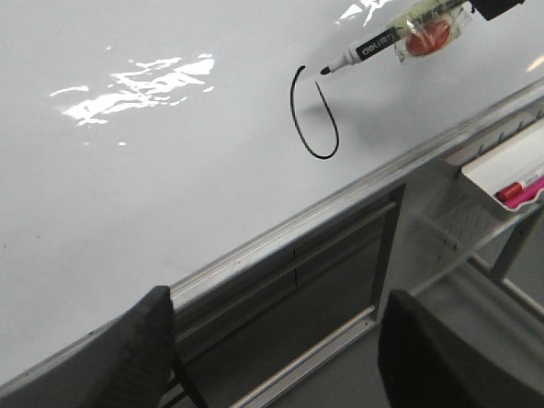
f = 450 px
the point at [229, 175] distance from lens = 0.340 m
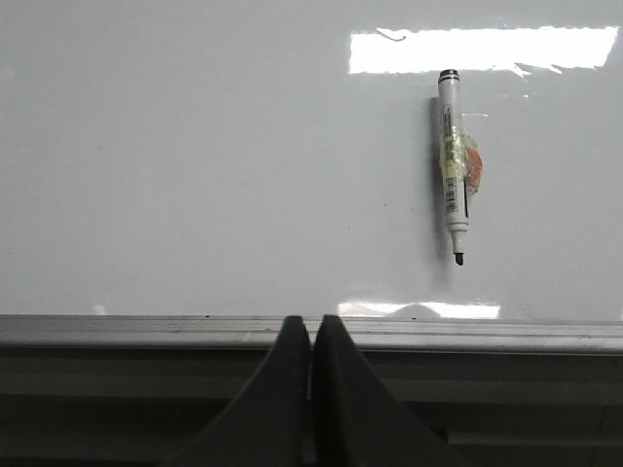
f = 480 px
the point at [352, 395] distance from lens = 0.079 m
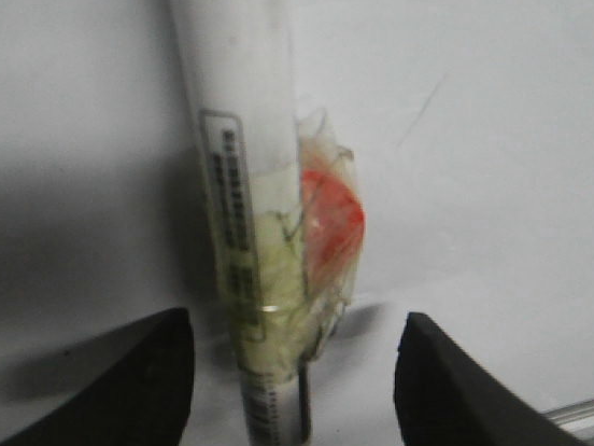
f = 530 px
the point at [265, 417] distance from lens = 0.108 m
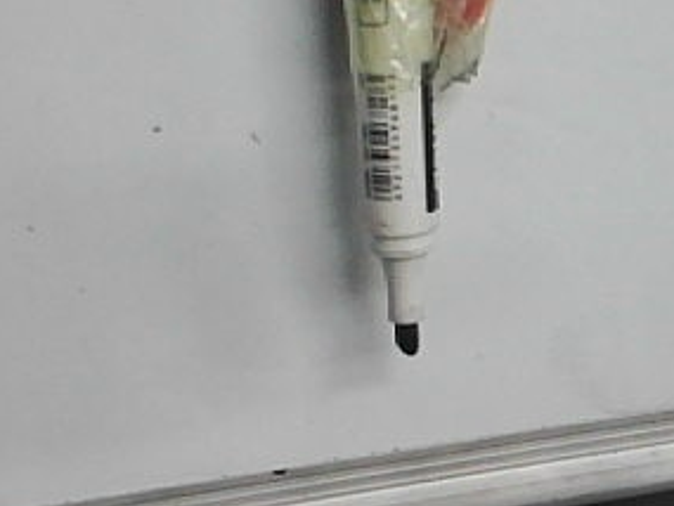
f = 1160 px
the point at [592, 34] distance from lens = 0.238 m
